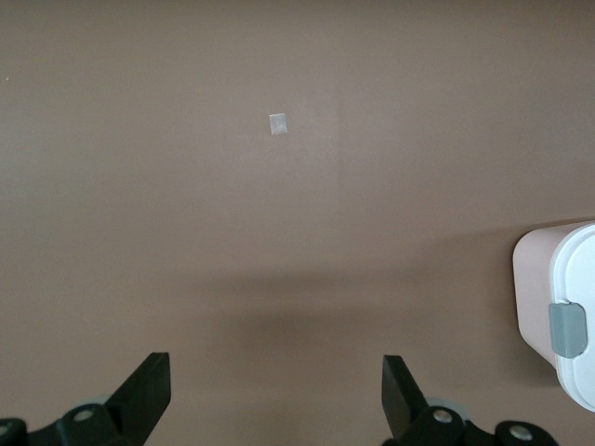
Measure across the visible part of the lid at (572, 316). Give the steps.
Real size ≈ 20.2 cm
Endpoints: (572, 232), (572, 397)
Size in pixels = 397 - 232 = 165 px
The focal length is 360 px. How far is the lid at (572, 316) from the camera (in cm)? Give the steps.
Distance = focal length × real size / size in pixels = 360 × 20.2 / 165 = 44.1 cm
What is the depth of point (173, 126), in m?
0.54
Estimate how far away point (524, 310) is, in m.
0.53
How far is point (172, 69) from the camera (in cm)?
52.8
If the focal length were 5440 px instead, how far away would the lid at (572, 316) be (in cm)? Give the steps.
Distance = focal length × real size / size in pixels = 5440 × 20.2 / 165 = 666.0 cm
